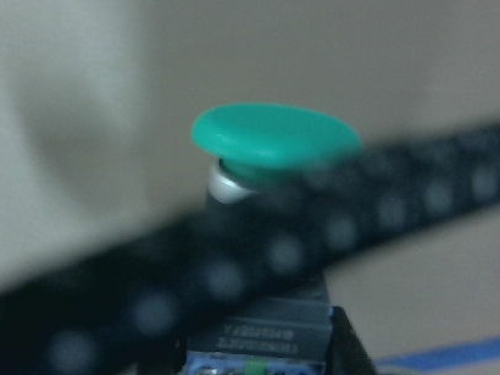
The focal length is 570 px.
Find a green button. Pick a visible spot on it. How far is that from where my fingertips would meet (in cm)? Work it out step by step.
Where the fingertips would meet: at (244, 342), depth ≈ 16.0 cm
Green button: at (264, 142), depth ≈ 14.0 cm
Ahead = object depth - fingertip depth = 14.0 - 16.0 = -2.0 cm
Right of the fingertips ≈ 0.3 cm
Down from the fingertips ≈ -5.7 cm
Distance = sqrt(ahead^2 + right^2 + down^2) = sqrt((-2.0)^2 + 0.3^2 + (-5.7)^2) = 6.0 cm
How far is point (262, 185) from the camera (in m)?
0.142
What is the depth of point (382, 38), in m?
0.177
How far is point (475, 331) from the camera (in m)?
0.206
